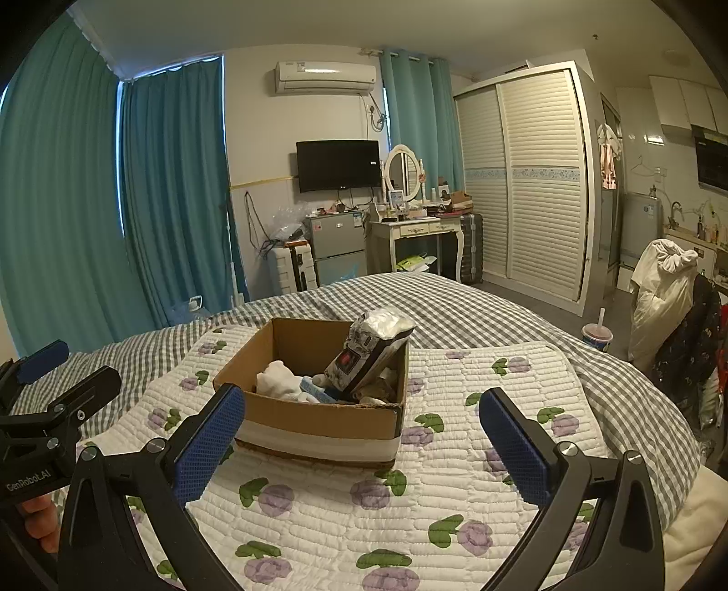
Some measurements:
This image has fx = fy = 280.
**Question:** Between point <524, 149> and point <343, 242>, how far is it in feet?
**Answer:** 5.8 ft

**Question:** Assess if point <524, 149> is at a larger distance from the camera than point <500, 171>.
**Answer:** no

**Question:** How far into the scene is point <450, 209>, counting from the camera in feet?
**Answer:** 7.6 ft

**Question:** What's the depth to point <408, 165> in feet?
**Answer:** 7.7 ft

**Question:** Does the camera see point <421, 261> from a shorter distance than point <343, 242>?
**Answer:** no

